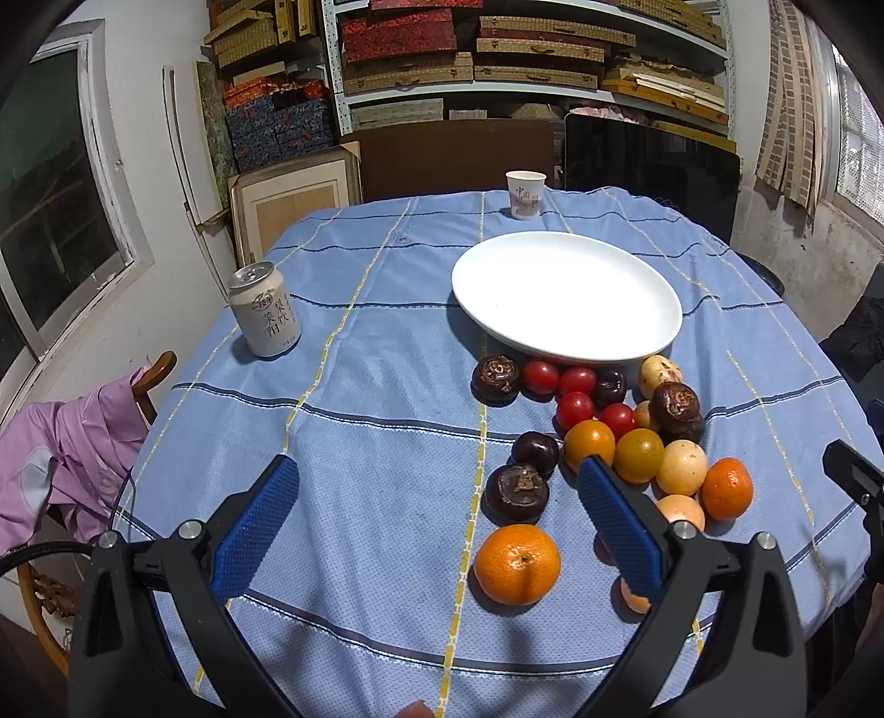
the dark brown fruit @ (535, 449) broader than 2 inches
(yes/no)
No.
depth check: the orange @ (517, 564) vs the paper cup @ (526, 185), which is farther
The paper cup.
I'm wondering how far the orange @ (517, 564) is from the white plate @ (557, 295). I need it in inches. A rough figure will do. Say it as you would aloud.
Twelve inches.
The dark brown fruit @ (535, 449) is how far from the camera (inches)? A rough figure will do. Say it as you would aloud.
Eight inches.
Range to the drink can @ (259, 300) (inches)? A rough figure will do. Say it as you would aloud.
Twelve inches.
